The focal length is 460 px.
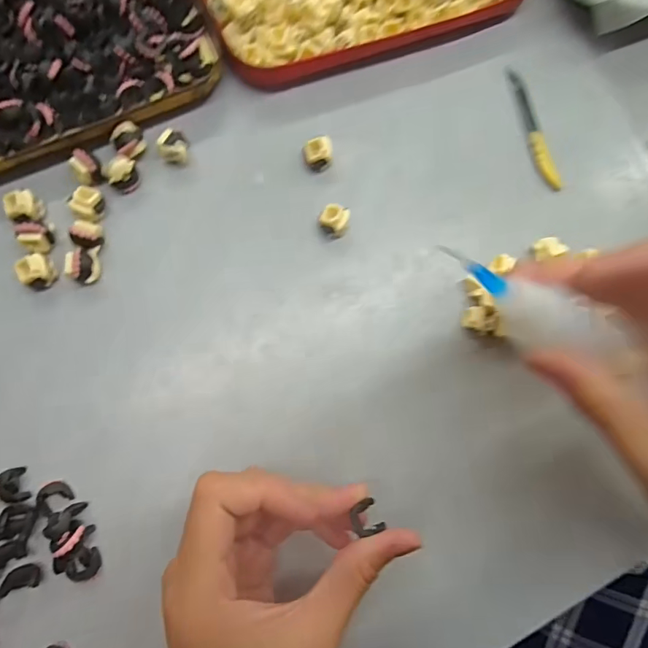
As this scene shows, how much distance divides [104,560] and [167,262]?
14.8 cm

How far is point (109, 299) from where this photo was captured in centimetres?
23.8

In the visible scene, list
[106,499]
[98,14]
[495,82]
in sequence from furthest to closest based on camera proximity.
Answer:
[495,82], [98,14], [106,499]

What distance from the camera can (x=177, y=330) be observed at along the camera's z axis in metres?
0.24

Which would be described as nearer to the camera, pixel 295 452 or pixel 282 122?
pixel 295 452

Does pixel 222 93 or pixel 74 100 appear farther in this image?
pixel 222 93

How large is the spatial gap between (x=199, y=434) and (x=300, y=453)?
0.05m

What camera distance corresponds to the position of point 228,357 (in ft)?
0.78

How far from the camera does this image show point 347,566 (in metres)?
0.18

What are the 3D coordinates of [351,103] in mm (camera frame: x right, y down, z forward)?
(16, -132, 273)

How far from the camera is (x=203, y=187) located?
251 millimetres

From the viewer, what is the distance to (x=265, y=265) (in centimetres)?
24.8

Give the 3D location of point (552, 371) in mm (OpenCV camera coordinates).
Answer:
(84, 17, 167)

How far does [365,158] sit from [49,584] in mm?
269

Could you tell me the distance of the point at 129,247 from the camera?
9.46 inches

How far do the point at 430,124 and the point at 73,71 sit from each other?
7.84 inches

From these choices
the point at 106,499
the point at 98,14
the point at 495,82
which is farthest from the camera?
the point at 495,82

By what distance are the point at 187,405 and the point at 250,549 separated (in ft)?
0.25

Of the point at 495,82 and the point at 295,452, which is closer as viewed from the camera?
the point at 295,452

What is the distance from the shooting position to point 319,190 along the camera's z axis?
0.26 metres

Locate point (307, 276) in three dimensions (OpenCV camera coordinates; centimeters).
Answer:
(-0.9, -2.6, 25.0)

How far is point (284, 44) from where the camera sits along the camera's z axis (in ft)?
0.81

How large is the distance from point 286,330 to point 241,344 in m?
0.03
